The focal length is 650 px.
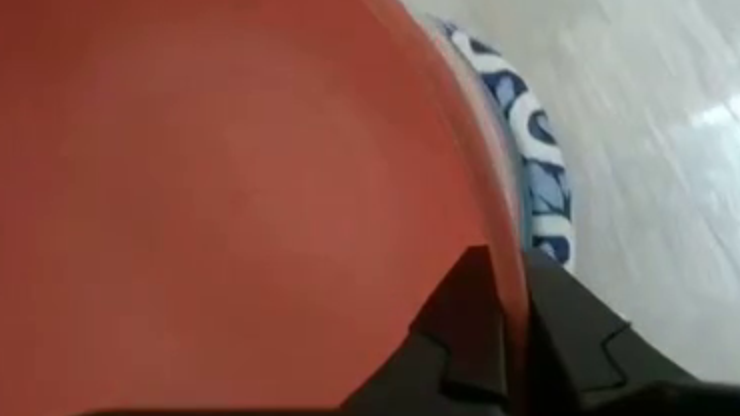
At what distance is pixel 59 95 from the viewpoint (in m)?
0.137

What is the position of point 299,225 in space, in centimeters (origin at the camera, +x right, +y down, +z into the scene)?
(-1.4, 0.3, 13.6)

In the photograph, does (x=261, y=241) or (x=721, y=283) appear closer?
(x=261, y=241)

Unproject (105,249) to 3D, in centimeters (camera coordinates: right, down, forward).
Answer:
(-5.7, 0.9, 14.8)

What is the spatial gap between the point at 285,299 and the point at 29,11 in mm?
75

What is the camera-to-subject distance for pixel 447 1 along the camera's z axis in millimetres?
292

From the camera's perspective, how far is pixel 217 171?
13.8cm

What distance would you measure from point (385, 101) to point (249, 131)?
32 millimetres

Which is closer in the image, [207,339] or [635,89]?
[207,339]

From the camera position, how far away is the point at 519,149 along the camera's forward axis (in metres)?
0.211

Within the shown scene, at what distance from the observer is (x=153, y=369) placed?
0.486 feet

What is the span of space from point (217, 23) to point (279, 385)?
0.075m

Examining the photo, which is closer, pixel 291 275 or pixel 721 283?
pixel 291 275

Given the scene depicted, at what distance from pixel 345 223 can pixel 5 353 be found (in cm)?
8.1

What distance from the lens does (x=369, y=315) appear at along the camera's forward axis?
0.133m

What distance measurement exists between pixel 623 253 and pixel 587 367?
8.01 inches

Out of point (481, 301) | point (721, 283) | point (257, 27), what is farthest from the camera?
point (721, 283)

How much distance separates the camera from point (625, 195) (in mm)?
255

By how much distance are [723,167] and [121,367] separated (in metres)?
0.217

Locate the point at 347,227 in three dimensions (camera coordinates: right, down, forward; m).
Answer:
(-0.004, 0.004, 0.132)

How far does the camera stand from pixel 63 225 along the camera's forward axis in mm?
147

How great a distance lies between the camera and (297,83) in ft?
0.406

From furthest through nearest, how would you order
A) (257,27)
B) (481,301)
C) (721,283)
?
1. (721,283)
2. (257,27)
3. (481,301)
